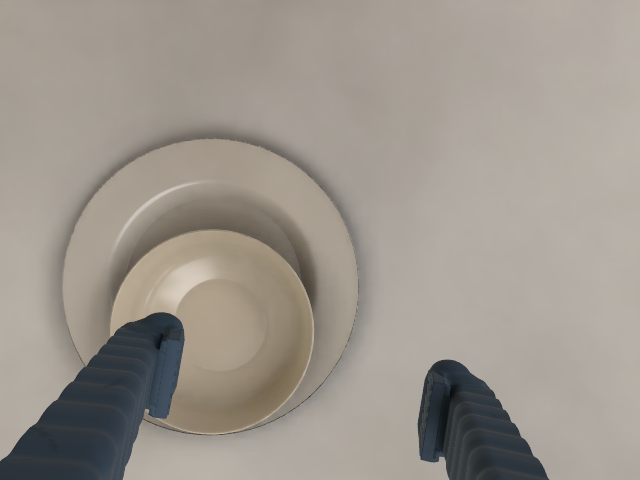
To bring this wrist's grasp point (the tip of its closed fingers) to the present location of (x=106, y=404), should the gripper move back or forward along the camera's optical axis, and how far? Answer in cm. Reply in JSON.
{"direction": "back", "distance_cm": 13.2}

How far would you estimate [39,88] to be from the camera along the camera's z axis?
53.9 centimetres

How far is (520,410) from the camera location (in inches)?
21.14

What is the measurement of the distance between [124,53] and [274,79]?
15.0cm

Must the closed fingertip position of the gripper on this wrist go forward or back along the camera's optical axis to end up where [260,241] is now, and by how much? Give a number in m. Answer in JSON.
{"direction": "forward", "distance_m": 0.190}

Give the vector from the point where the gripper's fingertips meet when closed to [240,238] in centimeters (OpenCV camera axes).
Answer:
(-6.1, -7.7, 19.4)

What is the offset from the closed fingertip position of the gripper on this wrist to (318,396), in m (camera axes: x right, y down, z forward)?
(0.008, 0.077, 0.243)

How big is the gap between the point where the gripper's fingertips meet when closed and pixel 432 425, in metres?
0.07

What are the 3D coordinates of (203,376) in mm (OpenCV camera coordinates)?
(-111, 130, 521)

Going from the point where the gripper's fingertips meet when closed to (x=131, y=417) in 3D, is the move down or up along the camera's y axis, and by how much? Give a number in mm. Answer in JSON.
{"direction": "up", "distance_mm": 22}

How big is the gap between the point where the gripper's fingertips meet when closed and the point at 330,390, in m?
0.25

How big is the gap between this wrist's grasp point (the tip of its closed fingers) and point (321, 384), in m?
0.23

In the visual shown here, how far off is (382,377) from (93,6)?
18.23 inches

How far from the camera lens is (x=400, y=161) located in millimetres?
540

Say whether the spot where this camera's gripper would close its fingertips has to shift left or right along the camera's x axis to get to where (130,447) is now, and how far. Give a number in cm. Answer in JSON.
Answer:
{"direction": "left", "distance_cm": 5.5}

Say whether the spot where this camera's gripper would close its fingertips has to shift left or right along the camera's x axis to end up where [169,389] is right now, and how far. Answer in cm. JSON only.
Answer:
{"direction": "left", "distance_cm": 6.1}

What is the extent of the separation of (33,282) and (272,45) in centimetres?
33.0

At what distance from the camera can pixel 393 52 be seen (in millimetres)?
542

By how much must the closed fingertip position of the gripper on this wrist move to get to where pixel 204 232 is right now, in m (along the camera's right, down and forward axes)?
(-0.092, -0.083, 0.189)

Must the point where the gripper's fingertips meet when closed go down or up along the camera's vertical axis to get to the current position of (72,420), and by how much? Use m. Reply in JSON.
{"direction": "up", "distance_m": 0.029}
